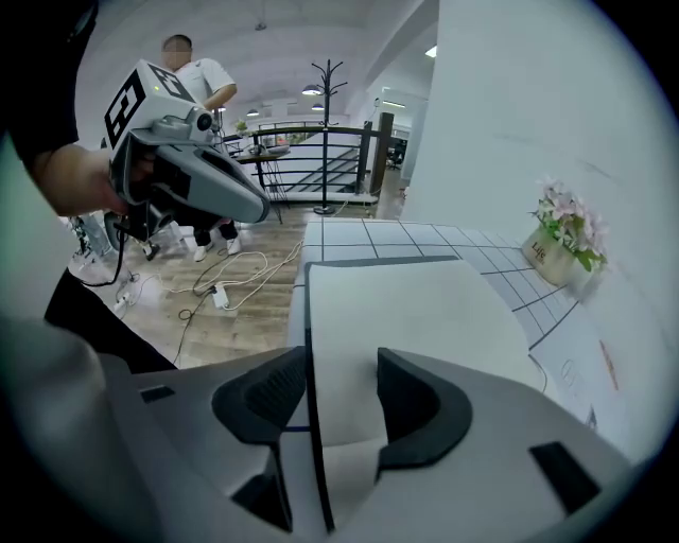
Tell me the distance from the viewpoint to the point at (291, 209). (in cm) about 202.4 cm
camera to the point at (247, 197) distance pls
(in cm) about 10.7 cm
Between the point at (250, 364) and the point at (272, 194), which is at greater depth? the point at (272, 194)
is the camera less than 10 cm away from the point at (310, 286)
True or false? false
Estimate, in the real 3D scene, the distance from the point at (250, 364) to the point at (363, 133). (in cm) about 246.4 cm
